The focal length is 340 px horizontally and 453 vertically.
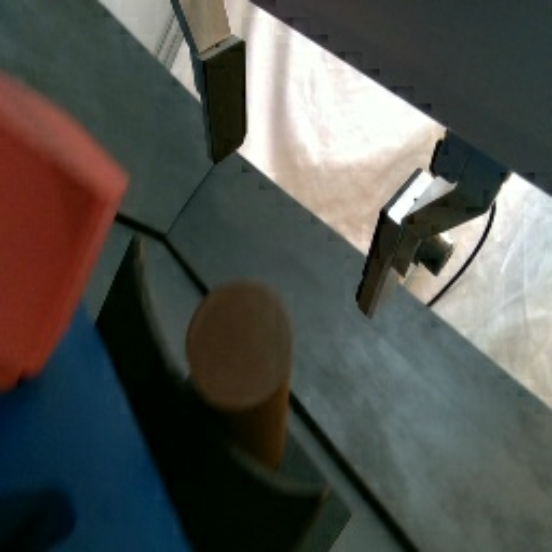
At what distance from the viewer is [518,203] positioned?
460 mm

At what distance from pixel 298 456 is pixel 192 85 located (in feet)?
2.724

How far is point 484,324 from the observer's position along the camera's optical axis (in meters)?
0.423

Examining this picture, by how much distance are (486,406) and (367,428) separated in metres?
0.130

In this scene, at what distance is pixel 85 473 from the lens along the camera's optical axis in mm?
86

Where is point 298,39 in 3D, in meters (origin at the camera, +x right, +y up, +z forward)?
(0.062, 0.383, 0.717)

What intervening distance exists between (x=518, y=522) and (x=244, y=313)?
308 millimetres

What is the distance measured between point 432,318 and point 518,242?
0.143m

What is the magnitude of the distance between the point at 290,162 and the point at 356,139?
0.133m

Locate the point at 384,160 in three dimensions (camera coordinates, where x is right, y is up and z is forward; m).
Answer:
(0.197, 0.151, 0.575)

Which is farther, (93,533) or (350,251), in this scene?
(350,251)

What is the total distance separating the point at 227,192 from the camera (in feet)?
1.813

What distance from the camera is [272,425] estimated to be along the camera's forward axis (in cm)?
13.9

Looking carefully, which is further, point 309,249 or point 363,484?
point 309,249

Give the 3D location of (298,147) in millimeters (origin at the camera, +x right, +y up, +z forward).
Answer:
(57, 193, 666)

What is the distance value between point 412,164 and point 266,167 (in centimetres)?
28.1

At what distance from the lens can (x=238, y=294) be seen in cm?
13.5

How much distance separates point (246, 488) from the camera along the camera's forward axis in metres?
0.109

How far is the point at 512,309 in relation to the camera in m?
0.401

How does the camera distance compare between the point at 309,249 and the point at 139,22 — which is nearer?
the point at 309,249

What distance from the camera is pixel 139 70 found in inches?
18.62

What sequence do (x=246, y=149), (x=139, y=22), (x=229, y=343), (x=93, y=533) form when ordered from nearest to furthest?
(x=93, y=533)
(x=229, y=343)
(x=246, y=149)
(x=139, y=22)

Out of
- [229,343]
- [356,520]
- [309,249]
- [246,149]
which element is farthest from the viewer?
[246,149]
